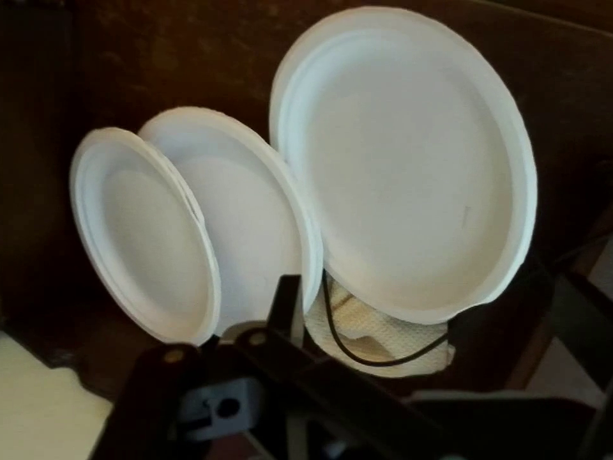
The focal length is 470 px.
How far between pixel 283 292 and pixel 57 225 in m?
0.542

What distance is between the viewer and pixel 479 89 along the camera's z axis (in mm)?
297

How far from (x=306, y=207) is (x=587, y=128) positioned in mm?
248

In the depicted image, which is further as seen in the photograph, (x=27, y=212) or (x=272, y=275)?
(x=27, y=212)

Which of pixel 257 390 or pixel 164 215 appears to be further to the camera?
pixel 164 215

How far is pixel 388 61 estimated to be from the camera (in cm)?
35.3

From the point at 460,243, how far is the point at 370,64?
16.1 centimetres

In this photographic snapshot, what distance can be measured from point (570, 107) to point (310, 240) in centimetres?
25.0

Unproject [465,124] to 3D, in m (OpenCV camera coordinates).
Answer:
(0.116, -0.077, 0.333)

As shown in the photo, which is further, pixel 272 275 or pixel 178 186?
pixel 272 275

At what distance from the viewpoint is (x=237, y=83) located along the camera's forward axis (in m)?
0.476

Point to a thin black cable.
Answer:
(378,363)

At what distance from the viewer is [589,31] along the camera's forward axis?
346 mm

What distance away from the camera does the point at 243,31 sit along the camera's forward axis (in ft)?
1.489

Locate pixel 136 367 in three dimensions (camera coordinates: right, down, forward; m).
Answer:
(-0.037, 0.030, 0.106)

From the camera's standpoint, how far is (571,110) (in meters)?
0.369

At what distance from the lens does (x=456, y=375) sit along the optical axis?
464 millimetres

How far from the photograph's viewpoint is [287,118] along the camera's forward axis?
16.91 inches
